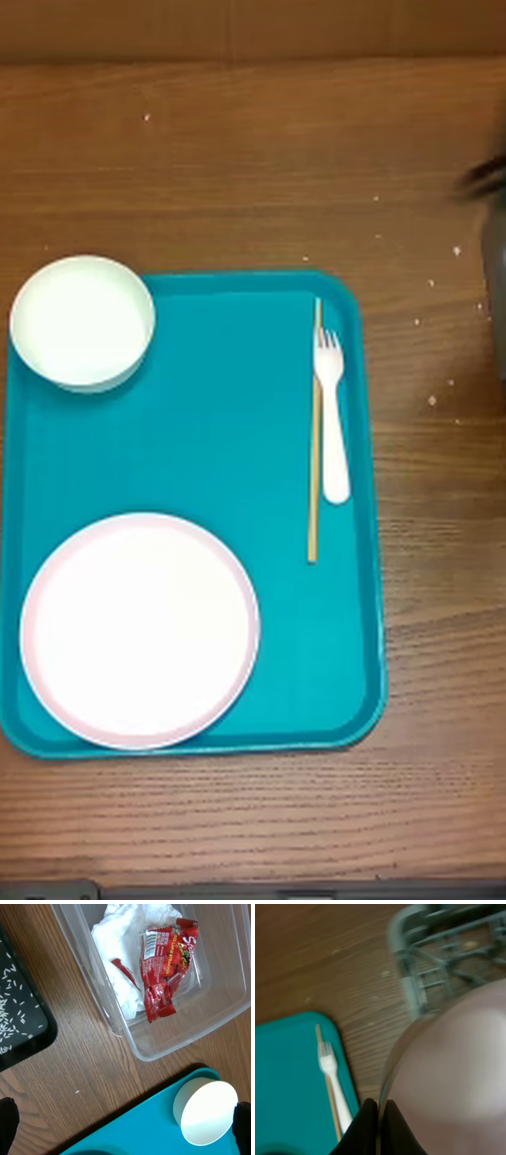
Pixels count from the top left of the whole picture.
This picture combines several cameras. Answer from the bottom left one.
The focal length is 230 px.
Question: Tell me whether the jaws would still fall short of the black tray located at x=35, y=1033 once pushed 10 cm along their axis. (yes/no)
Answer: Yes.

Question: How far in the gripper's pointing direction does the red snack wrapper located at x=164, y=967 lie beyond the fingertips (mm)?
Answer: Approx. 219 mm.

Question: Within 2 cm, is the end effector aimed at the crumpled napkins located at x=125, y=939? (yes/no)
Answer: No.

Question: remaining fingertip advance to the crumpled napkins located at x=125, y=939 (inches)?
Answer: Approx. 9.1 in.

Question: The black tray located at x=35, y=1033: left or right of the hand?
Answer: Left.

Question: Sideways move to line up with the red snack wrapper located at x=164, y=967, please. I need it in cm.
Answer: Right 4.7 cm.

